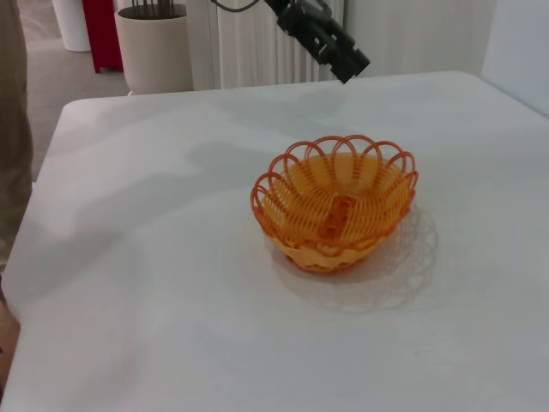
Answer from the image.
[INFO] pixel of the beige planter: [155, 42]
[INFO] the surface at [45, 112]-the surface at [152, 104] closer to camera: the surface at [152, 104]
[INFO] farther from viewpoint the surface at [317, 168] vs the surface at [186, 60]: the surface at [186, 60]
